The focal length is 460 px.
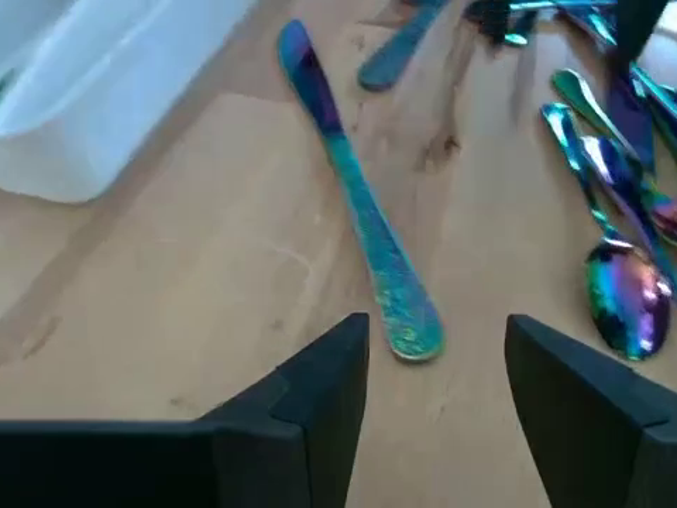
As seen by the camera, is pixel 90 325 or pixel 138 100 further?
pixel 138 100

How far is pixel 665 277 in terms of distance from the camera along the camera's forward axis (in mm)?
155

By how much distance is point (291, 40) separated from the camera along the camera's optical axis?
269 mm

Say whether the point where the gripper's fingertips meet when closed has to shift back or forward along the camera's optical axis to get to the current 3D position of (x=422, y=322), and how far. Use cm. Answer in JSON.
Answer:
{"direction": "forward", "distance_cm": 4.9}

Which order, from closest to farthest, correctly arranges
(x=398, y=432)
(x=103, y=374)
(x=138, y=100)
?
(x=398, y=432), (x=103, y=374), (x=138, y=100)

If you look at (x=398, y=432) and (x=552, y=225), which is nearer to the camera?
(x=398, y=432)

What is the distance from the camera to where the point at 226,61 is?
0.263 metres

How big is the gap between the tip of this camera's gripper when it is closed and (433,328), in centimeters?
4.9

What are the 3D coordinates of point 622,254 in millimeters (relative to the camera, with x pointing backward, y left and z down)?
(-154, -103, 0)

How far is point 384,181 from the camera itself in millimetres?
200

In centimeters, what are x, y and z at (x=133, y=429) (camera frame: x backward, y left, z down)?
(-3.7, 1.6, 1.4)

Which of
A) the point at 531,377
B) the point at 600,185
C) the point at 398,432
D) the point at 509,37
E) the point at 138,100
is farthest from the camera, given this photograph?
the point at 509,37

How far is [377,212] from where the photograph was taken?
18.8 centimetres

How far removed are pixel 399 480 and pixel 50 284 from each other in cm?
14.8

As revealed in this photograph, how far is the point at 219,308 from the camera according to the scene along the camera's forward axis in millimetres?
171

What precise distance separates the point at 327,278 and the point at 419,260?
0.036 metres

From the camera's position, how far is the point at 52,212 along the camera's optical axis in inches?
8.13

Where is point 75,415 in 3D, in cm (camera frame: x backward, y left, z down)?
(-15.3, 8.3, 5.2)

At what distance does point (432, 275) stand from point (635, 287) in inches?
2.79

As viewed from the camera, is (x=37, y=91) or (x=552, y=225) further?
(x=37, y=91)

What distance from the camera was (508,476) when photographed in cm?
12.8

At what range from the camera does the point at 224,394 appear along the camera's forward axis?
0.152 meters

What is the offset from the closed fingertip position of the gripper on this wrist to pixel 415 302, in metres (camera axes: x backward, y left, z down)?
(-0.054, -0.006, -0.003)

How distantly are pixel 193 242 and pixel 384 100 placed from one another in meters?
0.118

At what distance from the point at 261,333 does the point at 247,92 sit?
140 millimetres

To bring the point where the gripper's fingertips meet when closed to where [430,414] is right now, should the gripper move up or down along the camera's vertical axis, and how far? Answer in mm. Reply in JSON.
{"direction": "down", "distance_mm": 30}

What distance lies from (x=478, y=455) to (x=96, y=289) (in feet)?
0.487
